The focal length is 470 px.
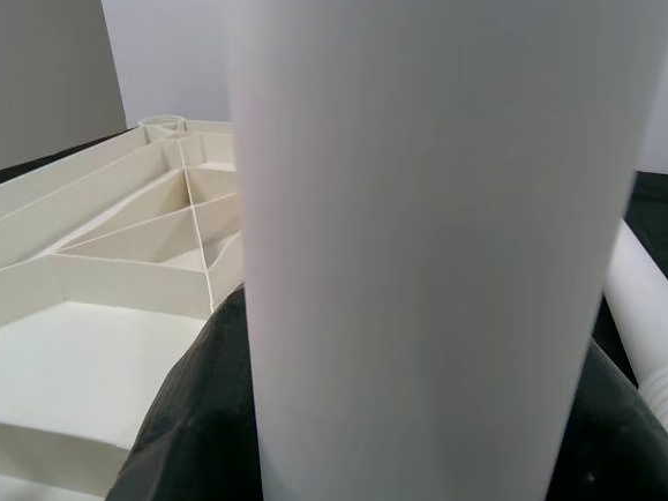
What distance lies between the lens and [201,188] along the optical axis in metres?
0.441

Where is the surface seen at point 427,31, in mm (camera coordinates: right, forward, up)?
(9, 45, 21)

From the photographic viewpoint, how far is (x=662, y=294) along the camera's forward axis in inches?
10.19

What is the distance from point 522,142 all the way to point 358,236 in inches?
0.79

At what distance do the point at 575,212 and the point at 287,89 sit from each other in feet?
0.115

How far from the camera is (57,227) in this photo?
365mm

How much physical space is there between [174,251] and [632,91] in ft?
1.072

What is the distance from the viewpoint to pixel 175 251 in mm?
339

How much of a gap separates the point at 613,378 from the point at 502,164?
4.0 centimetres

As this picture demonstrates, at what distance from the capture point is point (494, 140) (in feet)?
0.157

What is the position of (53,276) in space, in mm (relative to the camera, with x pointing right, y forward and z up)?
(-172, 287, -16)

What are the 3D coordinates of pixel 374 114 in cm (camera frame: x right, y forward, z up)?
(0.4, 4.8, 1.4)

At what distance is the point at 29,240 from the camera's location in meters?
0.341

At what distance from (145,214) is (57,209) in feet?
0.216

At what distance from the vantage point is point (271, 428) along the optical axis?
59mm

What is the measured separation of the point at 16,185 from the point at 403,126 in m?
0.433

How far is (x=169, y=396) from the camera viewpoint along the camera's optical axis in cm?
6.2

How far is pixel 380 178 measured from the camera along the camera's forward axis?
0.050 m
